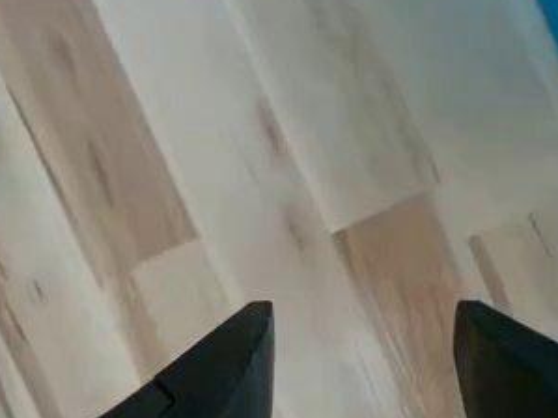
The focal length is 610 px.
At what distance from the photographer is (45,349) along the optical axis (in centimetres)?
23.7

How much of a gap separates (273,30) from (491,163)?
0.304 ft

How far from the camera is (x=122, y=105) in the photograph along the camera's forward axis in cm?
23.0

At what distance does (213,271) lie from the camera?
0.746 ft

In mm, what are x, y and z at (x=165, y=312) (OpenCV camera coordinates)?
(-43, 39, 230)

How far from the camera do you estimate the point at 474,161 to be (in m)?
0.212

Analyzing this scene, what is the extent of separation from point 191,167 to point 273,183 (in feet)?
0.103

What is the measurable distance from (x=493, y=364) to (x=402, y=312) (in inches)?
5.36

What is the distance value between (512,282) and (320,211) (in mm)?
74

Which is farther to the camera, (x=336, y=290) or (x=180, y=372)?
(x=336, y=290)

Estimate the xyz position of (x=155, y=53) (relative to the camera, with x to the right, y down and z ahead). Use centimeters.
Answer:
(-4.5, -5.8, 22.7)

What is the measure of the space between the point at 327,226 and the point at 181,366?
14.7 cm

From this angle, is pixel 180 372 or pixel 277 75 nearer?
pixel 180 372

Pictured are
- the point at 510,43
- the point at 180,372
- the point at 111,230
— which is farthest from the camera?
the point at 111,230

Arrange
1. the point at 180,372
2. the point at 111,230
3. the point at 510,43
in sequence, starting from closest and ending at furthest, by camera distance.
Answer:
the point at 180,372, the point at 510,43, the point at 111,230

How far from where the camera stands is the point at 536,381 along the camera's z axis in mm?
72

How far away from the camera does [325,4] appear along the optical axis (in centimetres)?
21.8

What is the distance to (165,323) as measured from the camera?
23.0 cm

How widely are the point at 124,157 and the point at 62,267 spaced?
49mm

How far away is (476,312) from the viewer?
97mm

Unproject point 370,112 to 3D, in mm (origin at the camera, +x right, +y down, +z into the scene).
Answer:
(34, -35, 217)

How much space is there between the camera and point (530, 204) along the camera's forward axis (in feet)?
0.690

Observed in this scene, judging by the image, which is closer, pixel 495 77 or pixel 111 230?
pixel 495 77
